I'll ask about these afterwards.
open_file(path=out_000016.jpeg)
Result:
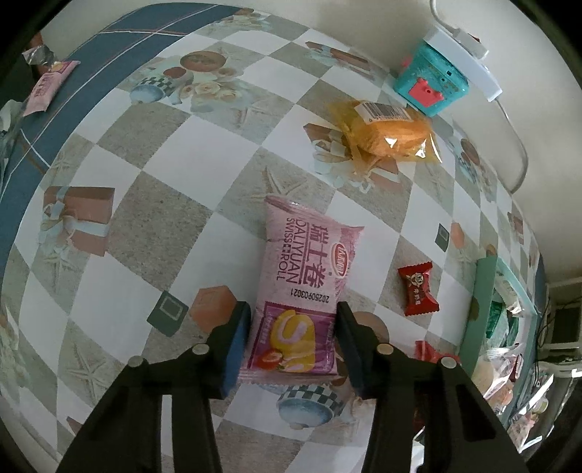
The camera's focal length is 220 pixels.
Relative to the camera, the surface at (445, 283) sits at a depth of 7.0 inches.
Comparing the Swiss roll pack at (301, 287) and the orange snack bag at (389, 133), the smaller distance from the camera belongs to the Swiss roll pack.
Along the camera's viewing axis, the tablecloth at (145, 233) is 4.8 inches out.
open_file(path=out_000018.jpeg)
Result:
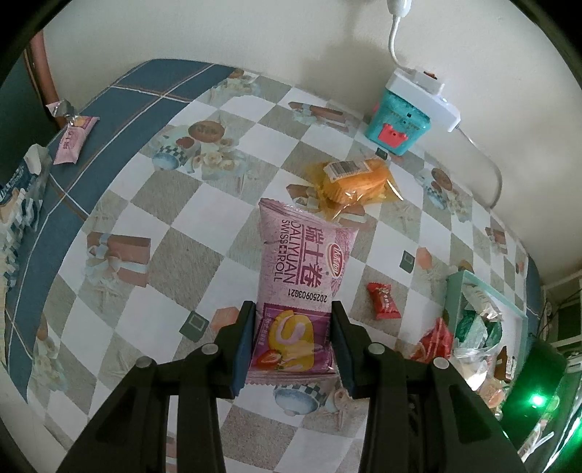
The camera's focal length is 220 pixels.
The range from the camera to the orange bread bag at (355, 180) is 8.6 inches.
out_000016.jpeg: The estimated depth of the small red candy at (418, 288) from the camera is 5.9 inches.
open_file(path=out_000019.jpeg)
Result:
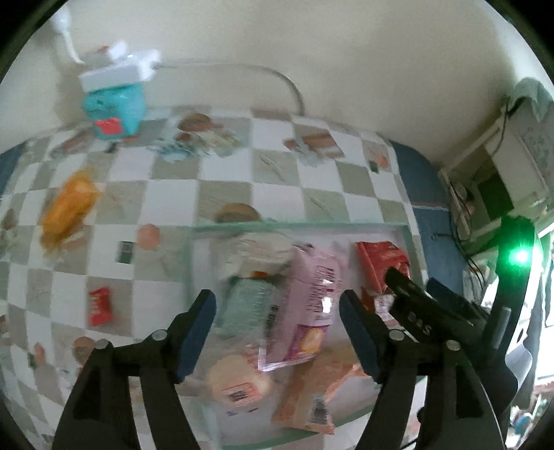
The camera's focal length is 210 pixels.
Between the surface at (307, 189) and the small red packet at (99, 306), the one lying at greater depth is the surface at (307, 189).
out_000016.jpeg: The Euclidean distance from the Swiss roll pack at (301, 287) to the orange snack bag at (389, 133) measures 5.3 inches.
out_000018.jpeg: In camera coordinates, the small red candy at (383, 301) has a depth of 8.0 inches.
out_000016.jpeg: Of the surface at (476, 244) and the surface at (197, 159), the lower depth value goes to the surface at (197, 159).
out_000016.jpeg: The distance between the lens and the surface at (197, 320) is 4.8 inches.
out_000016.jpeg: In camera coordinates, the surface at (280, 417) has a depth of 4.9 inches.
